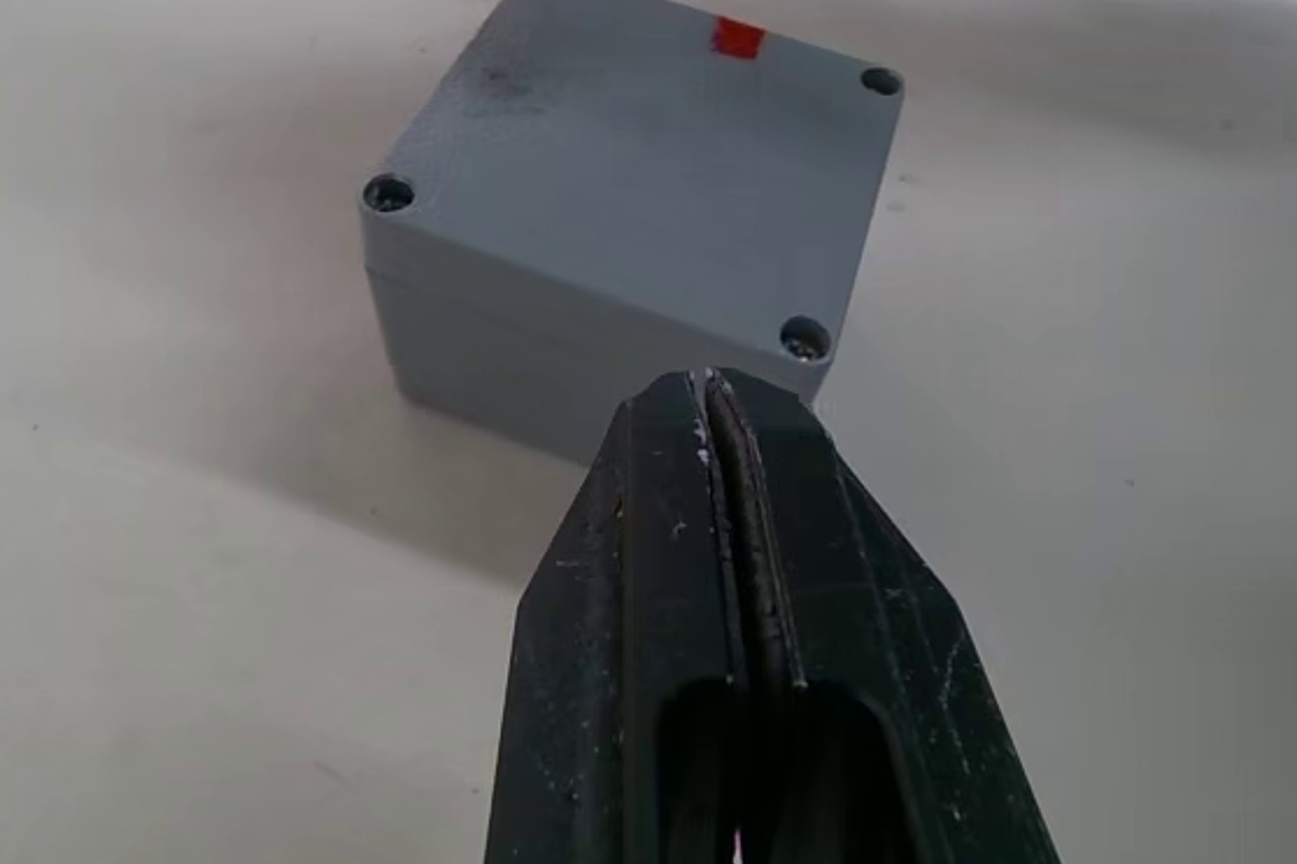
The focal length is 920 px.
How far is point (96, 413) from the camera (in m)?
0.17
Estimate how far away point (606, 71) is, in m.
0.16
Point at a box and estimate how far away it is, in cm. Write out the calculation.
Pixel: (625, 199)
Opposite edges: (390, 158), (846, 300)
Apparent span = √((846 - 390)² + (300 - 158)²) = 478 px
True span ≈ 7.3 cm
Distance from the camera = focal length · true span / apparent span = 920 · 7.3 / 478 = 14.1 cm
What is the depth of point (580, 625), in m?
0.06
